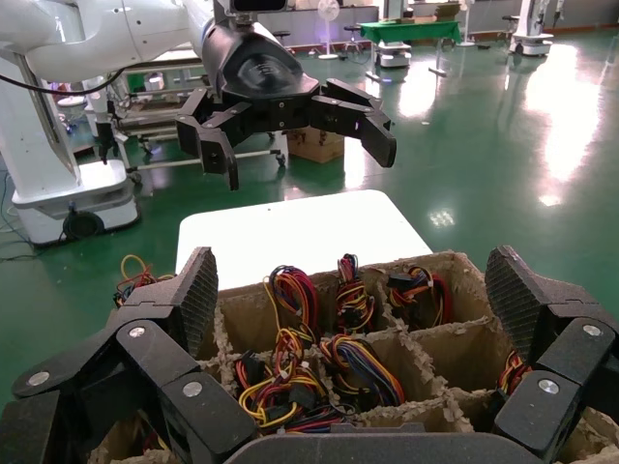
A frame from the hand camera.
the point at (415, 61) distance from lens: 610 cm.
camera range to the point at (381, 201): 117 cm.
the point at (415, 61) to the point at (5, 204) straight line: 535 cm.
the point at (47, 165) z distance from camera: 216 cm.
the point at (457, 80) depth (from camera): 511 cm.
